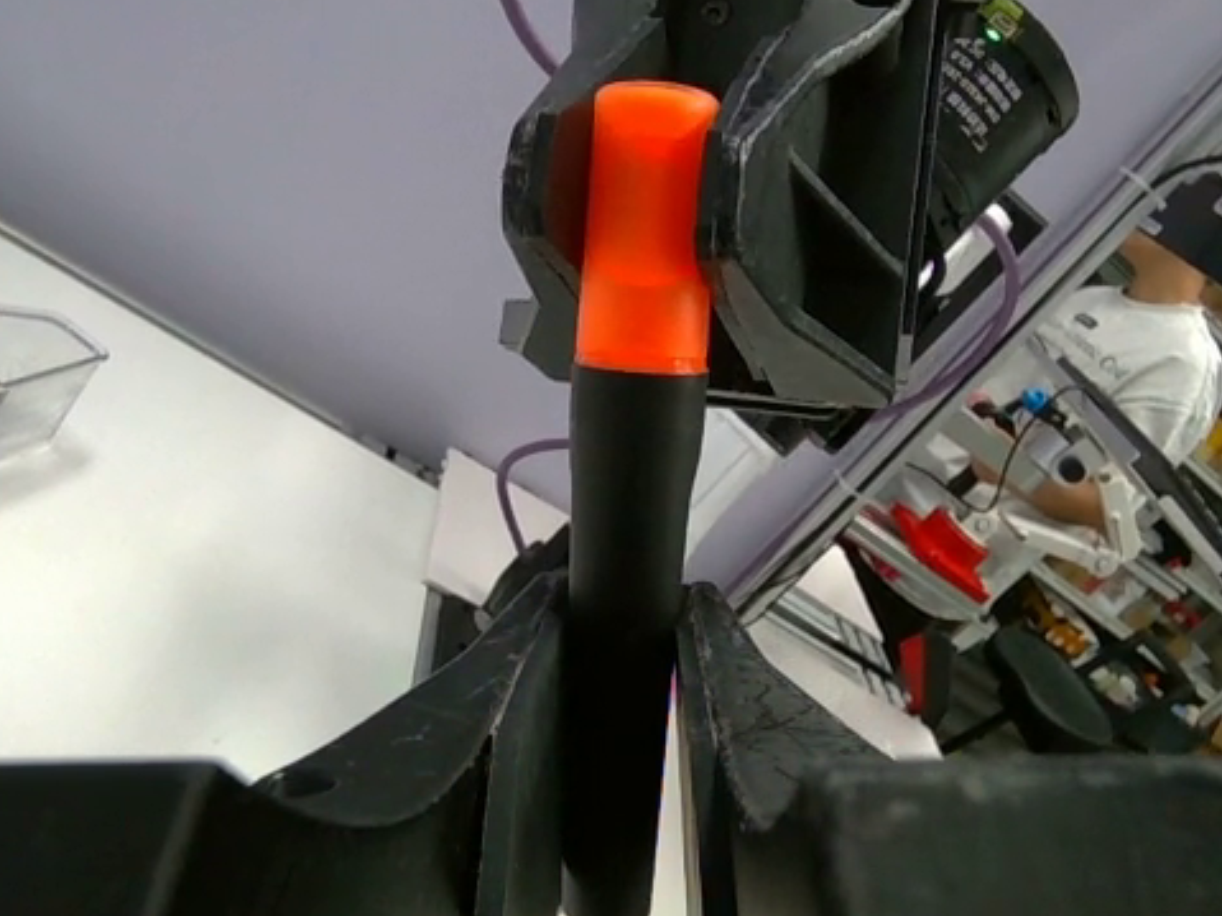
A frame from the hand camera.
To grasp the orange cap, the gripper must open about 0.5 inches.
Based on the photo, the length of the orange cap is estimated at 1.3 inches.
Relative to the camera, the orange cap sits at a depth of 4.5 inches.
